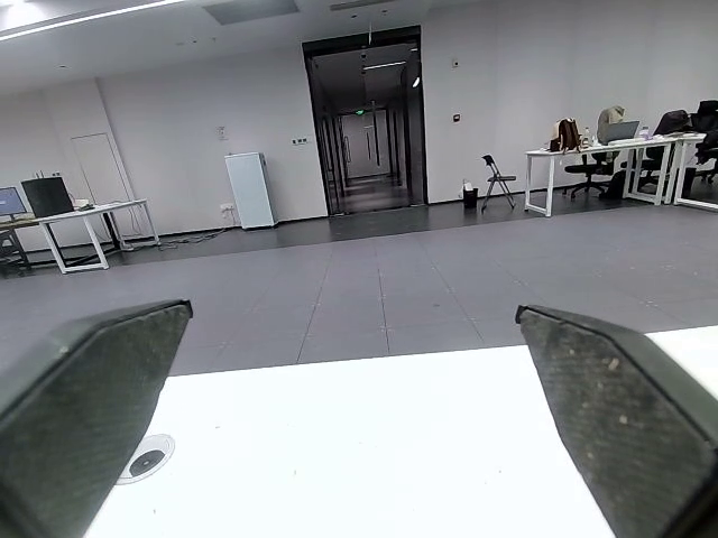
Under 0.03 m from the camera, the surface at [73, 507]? No.
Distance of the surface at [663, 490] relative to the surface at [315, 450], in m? 0.280 m.
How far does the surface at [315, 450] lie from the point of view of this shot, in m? 0.301 m.
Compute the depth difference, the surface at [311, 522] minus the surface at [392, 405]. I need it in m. -0.092 m.
